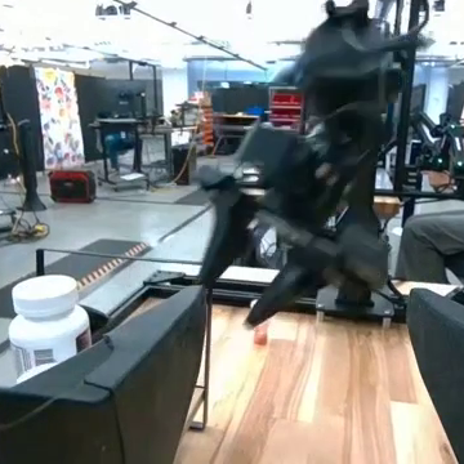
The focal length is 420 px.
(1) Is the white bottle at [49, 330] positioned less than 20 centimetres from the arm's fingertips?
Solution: no
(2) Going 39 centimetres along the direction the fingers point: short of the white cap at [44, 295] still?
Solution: no
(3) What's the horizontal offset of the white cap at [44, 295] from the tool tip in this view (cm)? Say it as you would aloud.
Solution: left twenty-one centimetres
